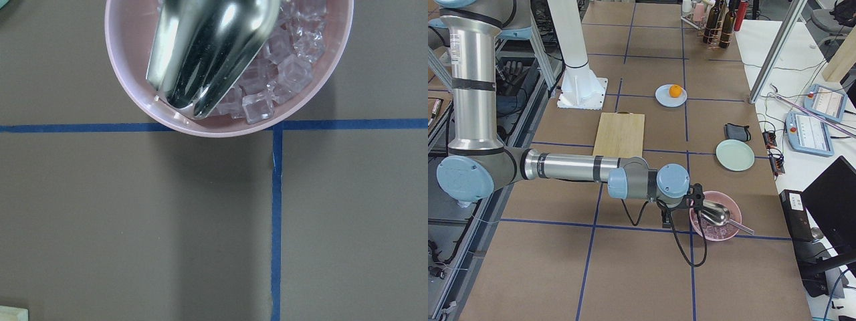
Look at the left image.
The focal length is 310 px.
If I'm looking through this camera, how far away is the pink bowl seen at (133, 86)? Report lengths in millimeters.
269 mm.
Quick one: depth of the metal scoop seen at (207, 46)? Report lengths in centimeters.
Estimated at 26.8 cm.
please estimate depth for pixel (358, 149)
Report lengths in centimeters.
Around 31.5 cm.
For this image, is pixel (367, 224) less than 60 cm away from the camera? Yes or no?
Yes.
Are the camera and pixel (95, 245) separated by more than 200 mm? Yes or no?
Yes.
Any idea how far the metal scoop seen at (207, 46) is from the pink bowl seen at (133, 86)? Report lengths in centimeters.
Roughly 7.4 cm.
